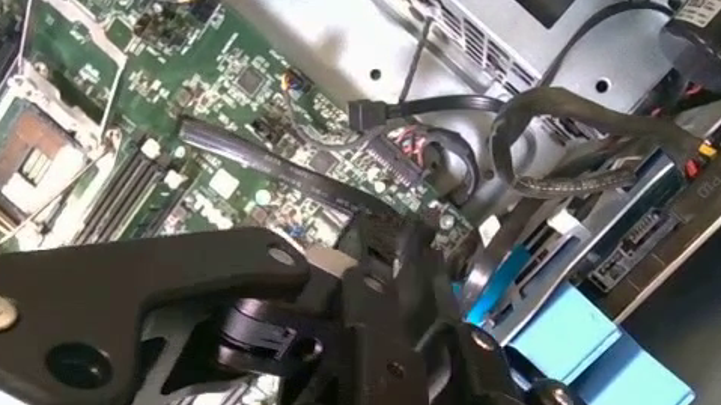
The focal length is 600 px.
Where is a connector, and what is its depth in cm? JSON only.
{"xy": [366, 113], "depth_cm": 28.8}
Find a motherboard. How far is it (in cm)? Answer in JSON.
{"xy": [51, 94], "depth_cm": 32.9}
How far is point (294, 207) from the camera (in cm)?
32.8
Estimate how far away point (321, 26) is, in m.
0.32
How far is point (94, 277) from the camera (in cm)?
8.0
